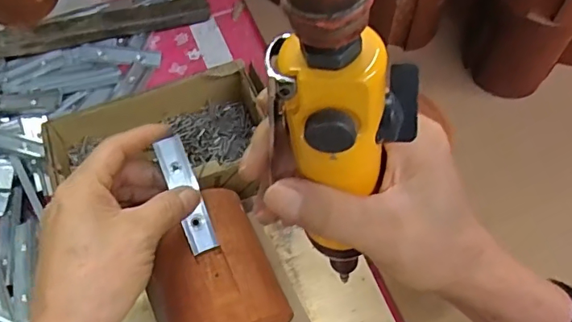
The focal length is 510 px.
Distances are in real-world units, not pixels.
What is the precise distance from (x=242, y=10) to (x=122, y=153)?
290mm

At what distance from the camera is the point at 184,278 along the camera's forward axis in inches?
13.11

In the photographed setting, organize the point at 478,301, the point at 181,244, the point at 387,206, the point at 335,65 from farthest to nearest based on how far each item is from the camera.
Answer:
the point at 181,244 > the point at 478,301 > the point at 387,206 > the point at 335,65

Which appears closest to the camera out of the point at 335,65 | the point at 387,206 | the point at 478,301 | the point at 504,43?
the point at 335,65

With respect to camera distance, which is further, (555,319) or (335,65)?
(555,319)

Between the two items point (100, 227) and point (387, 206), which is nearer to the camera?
point (387, 206)

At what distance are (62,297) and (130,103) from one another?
0.233 m

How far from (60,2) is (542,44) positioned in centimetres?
47.3

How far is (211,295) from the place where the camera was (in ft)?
1.077

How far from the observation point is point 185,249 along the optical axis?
0.336 meters

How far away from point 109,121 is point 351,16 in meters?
0.346

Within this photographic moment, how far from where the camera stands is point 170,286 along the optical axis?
0.338 meters

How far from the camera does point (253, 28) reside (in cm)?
53.8

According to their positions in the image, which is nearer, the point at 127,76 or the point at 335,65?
the point at 335,65

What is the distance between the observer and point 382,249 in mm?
208

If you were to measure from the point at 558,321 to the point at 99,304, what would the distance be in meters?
0.232

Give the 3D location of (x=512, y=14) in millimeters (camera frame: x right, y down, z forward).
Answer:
(182, -118, 408)

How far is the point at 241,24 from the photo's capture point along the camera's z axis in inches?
21.26

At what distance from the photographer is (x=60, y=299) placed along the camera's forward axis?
0.828 ft

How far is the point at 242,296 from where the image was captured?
318mm

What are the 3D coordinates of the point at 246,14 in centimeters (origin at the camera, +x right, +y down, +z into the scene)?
(-4.2, -15.6, 54.3)

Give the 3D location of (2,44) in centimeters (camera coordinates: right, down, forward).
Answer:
(-26.2, -10.7, 47.2)

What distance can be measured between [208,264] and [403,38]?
0.289 meters
